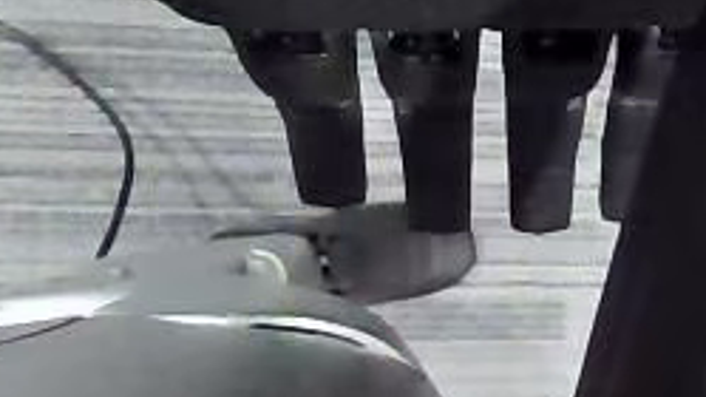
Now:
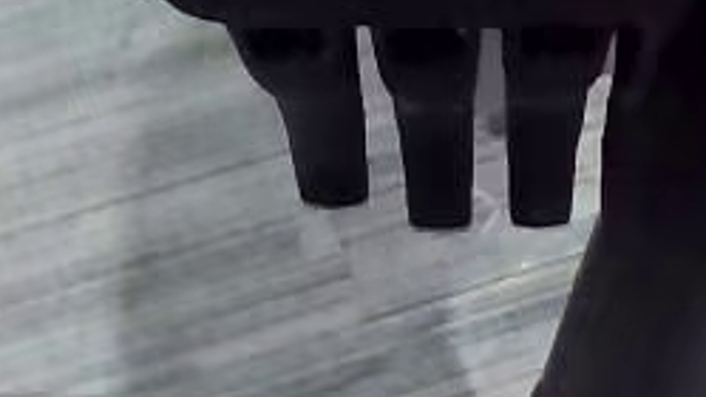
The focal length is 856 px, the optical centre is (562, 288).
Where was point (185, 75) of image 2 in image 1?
out of view
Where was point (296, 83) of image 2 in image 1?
on the gripper
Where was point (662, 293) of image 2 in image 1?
on the gripper
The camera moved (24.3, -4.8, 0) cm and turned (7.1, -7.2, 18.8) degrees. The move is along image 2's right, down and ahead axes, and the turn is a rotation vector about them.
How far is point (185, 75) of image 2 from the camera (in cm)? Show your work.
Same point in image 1: out of view, so can't triangulate
Depth by eye ≈ 62.8 cm
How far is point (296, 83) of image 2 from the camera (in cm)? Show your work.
Same point in image 1: it moves with the camera, so can't triangulate
Depth by eye ≈ 12.3 cm
